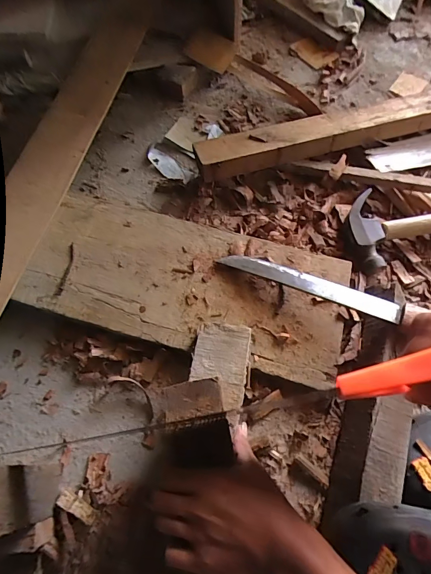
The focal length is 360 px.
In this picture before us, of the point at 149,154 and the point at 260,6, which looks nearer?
the point at 149,154

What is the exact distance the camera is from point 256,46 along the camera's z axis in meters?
0.775

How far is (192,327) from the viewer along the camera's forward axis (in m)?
0.485

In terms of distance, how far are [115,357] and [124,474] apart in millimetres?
142

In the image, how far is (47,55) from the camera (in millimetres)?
703

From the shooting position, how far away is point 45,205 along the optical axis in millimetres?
561

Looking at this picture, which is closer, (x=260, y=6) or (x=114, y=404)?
(x=114, y=404)

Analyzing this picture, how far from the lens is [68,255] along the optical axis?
1.728 feet

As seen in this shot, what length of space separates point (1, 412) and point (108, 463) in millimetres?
160

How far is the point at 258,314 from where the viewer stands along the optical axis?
49.1 centimetres

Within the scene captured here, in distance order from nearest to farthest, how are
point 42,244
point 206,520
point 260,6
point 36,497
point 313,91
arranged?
1. point 206,520
2. point 36,497
3. point 42,244
4. point 313,91
5. point 260,6

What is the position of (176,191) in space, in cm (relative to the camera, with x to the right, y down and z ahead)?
(-6.6, -16.1, 61.1)

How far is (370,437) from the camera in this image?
396 mm

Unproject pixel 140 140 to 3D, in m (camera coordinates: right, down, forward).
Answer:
(-0.139, -0.271, 0.672)

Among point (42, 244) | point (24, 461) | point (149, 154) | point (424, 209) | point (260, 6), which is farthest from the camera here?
point (260, 6)

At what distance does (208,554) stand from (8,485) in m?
0.188

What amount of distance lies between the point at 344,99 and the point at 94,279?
1.921ft

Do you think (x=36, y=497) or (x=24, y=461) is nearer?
(x=36, y=497)

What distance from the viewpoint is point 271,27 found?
77.1 centimetres

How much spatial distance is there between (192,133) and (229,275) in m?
0.325

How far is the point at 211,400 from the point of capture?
37.2cm

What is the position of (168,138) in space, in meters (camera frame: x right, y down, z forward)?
(-0.087, -0.274, 0.668)

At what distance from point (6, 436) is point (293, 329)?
390mm
